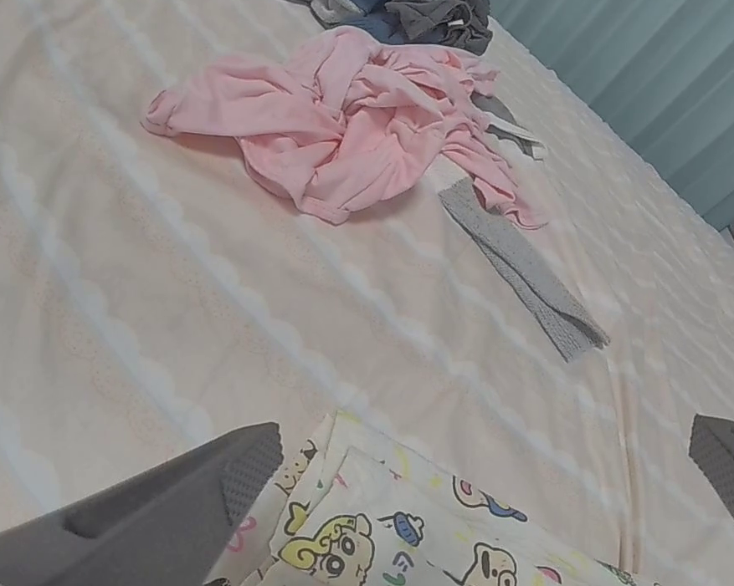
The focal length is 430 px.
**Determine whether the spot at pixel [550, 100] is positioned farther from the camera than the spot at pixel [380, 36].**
yes

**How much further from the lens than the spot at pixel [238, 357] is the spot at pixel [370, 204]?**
8.3 cm

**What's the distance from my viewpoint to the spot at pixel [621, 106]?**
120.3 cm

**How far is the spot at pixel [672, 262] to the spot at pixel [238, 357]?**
76.8 cm

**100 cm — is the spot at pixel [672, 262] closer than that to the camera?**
yes

